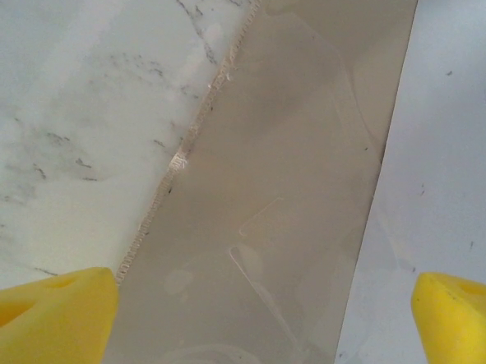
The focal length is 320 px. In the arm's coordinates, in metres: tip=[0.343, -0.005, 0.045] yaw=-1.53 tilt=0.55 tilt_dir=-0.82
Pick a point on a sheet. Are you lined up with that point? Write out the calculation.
Sheet: pixel (468, 154)
Spot straight below the gripper: (229, 249)
Gap right in the picture ≈ 0.132 m
Gap up in the picture ≈ 0.034 m
Picture right, in the arm's axes = (cos(yaw), sin(yaw)) = (cos(-1.53), sin(-1.53)) = (0.041, -0.999)
Picture up, in the arm's axes = (-sin(yaw), cos(yaw)) = (0.999, 0.041)
Move = gap right · picture right + gap up · picture up = 0.132 · (0.041, -0.999) + 0.034 · (0.999, 0.041) = (0.039, -0.130) m
Target = tip + move = (0.343, -0.005) + (0.039, -0.130) = (0.382, -0.135) m
Length of the move = √(0.039² + (-0.130)²) = 0.136 m
Lined up (within 0.02 m)? 0.136 ≥ 0.02, so no
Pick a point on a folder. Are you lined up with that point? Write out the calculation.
Folder: pixel (280, 197)
Spot straight below the gripper: (229, 249)
Gap right in the picture ≈ 0.022 m
Gap up in the picture ≈ 0.018 m
Picture right, in the arm's axes = (cos(yaw), sin(yaw)) = (cos(-1.53), sin(-1.53)) = (0.041, -0.999)
Picture up, in the arm's axes = (-sin(yaw), cos(yaw)) = (0.999, 0.041)
Move = gap right · picture right + gap up · picture up = 0.022 · (0.041, -0.999) + 0.018 · (0.999, 0.041) = (0.019, -0.021) m
Target = tip + move = (0.343, -0.005) + (0.019, -0.021) = (0.362, -0.026) m
Length of the move = √(0.019² + (-0.021)²) = 0.028 m
Lined up (within 0.02 m)? 0.028 ≥ 0.02, so no
